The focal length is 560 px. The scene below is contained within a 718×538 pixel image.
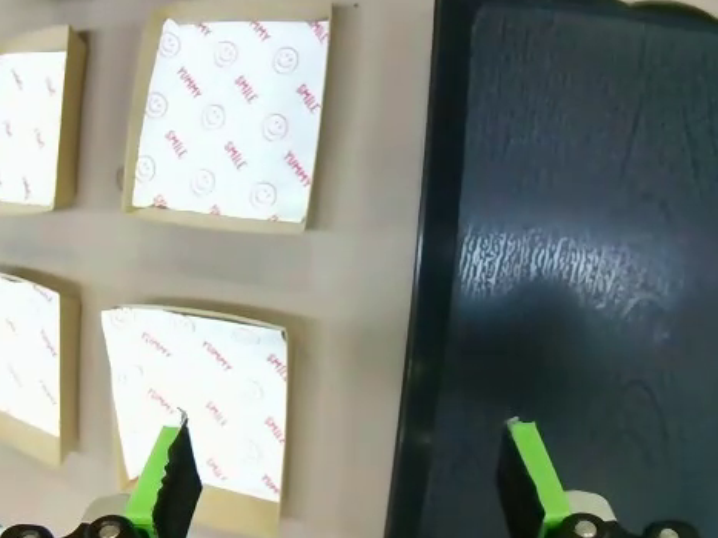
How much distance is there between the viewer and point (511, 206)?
12.02 inches

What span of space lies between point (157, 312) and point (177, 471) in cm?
24.2

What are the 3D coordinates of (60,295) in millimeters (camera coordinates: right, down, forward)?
(-221, 19, 374)

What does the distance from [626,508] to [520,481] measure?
24.2 centimetres

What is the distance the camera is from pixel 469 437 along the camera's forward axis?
0.318 m

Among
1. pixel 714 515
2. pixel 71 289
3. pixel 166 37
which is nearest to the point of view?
pixel 714 515

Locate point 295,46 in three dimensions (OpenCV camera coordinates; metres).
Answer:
(-0.039, -0.142, 0.335)

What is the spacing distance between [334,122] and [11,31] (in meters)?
0.334

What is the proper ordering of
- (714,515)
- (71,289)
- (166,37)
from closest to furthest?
(714,515), (166,37), (71,289)

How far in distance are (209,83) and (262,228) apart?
4.21 inches

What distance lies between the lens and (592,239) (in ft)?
0.966

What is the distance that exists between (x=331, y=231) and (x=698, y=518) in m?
0.300

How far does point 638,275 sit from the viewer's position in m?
0.289

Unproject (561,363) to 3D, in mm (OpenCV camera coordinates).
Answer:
(116, 53, 302)

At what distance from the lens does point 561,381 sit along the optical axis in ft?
0.992

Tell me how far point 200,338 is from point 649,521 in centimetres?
31.4

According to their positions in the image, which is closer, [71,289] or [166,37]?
[166,37]

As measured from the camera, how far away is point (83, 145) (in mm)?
387

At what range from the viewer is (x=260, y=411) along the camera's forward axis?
0.359 meters

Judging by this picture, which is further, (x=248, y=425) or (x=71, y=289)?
(x=71, y=289)

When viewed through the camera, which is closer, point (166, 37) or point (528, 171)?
point (528, 171)

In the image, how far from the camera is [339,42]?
13.01 inches

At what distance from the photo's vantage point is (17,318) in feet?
1.294
